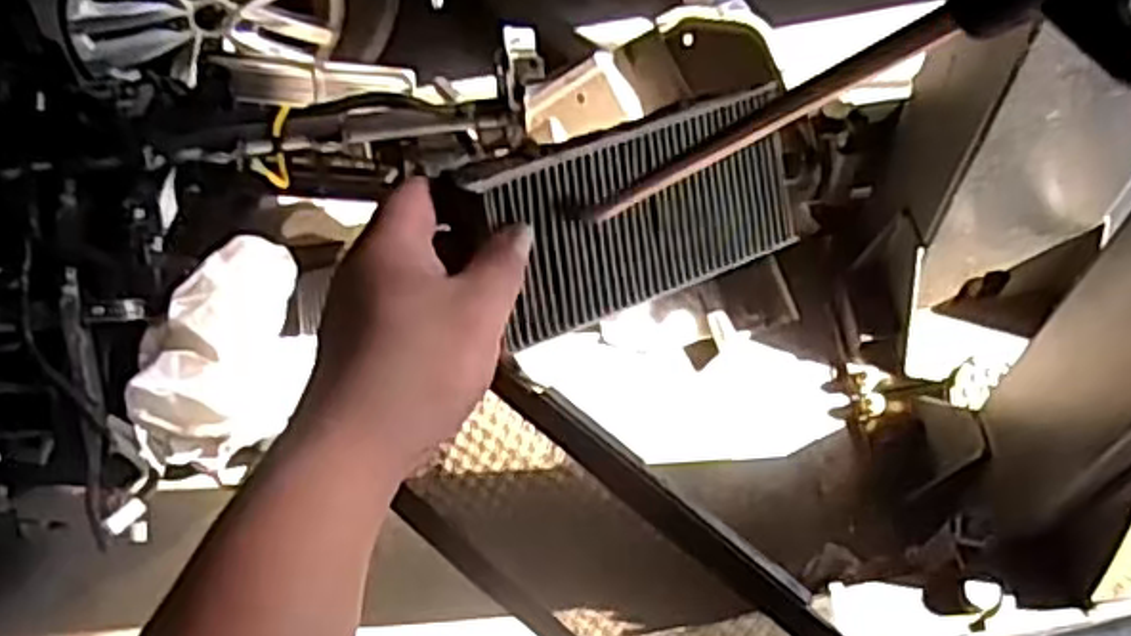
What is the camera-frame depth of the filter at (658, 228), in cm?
50.5
